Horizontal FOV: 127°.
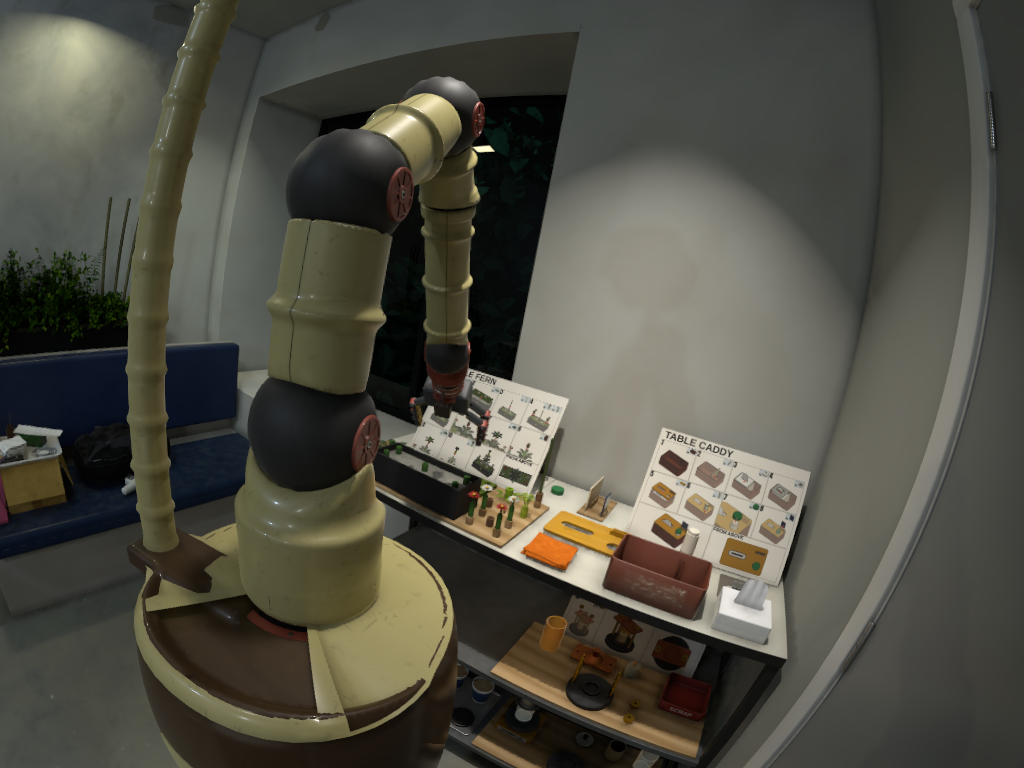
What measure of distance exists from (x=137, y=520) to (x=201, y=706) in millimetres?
1681

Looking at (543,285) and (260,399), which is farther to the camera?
(543,285)

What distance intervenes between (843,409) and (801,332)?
0.227 meters

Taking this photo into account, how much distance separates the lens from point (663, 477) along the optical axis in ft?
3.676

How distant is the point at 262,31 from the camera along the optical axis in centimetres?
190.1

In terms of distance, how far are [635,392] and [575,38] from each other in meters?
1.190

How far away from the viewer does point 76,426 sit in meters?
1.416

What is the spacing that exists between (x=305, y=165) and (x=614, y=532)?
1013mm

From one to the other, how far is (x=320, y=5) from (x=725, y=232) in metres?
2.277

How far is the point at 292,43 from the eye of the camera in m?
1.876

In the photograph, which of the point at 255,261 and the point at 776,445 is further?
the point at 255,261

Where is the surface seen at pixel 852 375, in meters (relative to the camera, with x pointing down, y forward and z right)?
(-0.021, 0.944, 0.858)

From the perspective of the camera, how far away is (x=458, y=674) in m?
1.293

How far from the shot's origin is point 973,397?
35.5 cm

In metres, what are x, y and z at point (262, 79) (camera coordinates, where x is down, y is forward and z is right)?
(-1.784, 2.017, -1.462)

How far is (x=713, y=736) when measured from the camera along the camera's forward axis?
0.908 metres

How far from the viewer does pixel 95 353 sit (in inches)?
57.85

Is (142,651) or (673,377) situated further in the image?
(673,377)

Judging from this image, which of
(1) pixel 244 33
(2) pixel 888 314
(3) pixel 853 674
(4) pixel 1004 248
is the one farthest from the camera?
(1) pixel 244 33

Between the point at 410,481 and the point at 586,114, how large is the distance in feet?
3.794

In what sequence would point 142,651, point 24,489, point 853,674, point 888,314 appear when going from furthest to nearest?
point 24,489 > point 888,314 > point 853,674 > point 142,651

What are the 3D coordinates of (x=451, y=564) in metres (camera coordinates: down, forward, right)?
(0.607, 1.464, -0.203)

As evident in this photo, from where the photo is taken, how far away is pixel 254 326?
2.545 m
